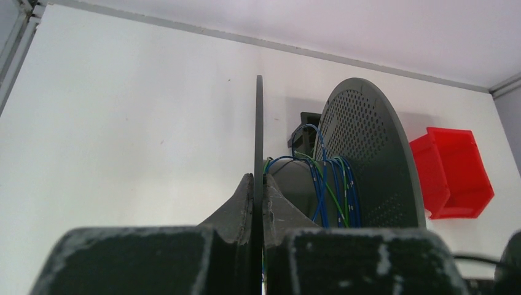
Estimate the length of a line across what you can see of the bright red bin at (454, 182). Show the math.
True size ≈ 18.8 cm
Edge pixels: (442, 128), (463, 217)
Size in the image = √((463 - 442)² + (217 - 128)²) = 91 px
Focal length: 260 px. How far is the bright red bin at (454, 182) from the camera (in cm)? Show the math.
Depth = focal length · true size / size in the image = 260 · 18.8 / 91 = 53.7 cm
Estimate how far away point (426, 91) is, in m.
0.692
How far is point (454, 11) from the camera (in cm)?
53.5
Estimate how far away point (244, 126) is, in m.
0.515
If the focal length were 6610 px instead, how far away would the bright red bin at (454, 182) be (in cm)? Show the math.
Depth = focal length · true size / size in the image = 6610 · 18.8 / 91 = 1365.6 cm
